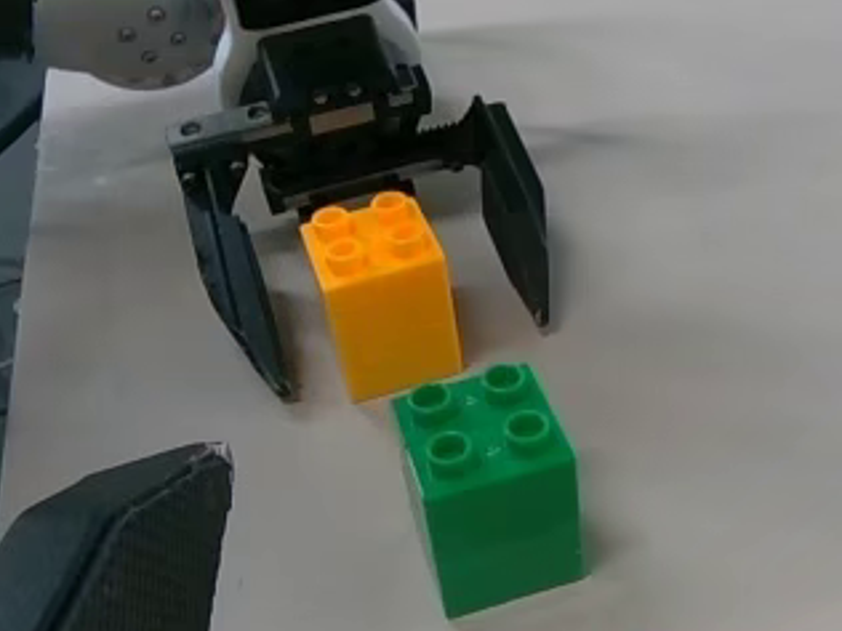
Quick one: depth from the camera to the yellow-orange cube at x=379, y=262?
25.2 cm.
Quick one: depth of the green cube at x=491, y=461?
20.0 cm.
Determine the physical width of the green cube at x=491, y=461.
3.0 cm.
